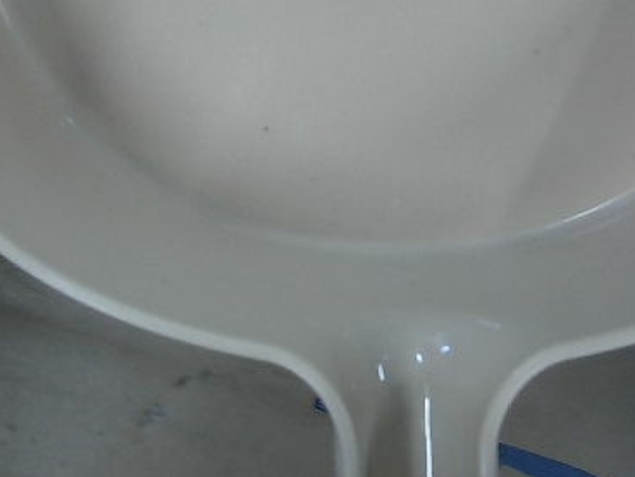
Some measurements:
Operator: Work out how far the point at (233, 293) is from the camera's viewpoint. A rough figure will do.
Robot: Approximately 165 millimeters.
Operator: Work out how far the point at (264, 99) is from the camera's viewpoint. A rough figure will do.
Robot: Approximately 203 millimeters.
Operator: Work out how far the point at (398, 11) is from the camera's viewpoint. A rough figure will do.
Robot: Approximately 199 millimeters.
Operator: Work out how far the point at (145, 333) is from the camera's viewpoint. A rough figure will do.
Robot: Approximately 342 millimeters.
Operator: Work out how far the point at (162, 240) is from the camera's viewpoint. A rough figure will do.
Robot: Approximately 178 millimeters.
